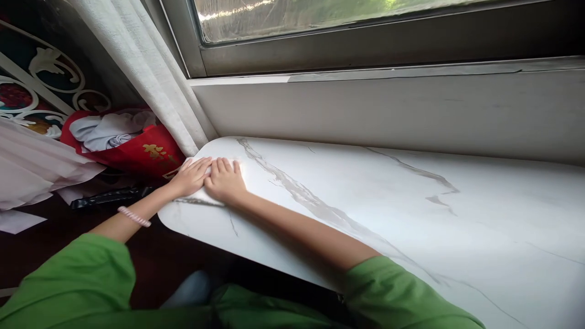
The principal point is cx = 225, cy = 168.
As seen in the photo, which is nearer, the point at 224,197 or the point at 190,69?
the point at 224,197

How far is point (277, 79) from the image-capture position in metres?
0.322

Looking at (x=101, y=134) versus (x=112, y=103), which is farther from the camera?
(x=112, y=103)

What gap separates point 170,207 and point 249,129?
355mm

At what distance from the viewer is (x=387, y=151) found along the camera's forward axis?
36.4 cm

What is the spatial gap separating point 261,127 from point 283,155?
0.417ft

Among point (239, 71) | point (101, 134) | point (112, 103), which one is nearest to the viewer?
point (101, 134)

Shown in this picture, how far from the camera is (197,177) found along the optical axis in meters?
0.332

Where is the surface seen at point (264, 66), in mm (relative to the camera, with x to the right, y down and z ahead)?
(102, -358, 387)

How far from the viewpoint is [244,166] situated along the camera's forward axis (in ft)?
1.269

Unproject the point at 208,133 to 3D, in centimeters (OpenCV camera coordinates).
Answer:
(-5.8, -15.9, 50.2)

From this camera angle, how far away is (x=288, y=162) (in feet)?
1.235

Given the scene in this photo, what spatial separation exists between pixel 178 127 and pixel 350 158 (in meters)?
0.453

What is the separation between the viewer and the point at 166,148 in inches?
16.69

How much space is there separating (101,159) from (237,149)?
36.6cm

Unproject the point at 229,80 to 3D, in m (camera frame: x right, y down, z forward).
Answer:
(0.009, -0.294, 0.371)

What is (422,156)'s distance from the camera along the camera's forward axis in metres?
0.345

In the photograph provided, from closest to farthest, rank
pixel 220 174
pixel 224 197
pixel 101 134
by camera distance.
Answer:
1. pixel 224 197
2. pixel 220 174
3. pixel 101 134

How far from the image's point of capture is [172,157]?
460 mm

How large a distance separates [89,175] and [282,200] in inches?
20.06

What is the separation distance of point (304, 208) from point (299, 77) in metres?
0.367

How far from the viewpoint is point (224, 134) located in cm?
51.6

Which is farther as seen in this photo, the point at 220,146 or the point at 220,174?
the point at 220,146
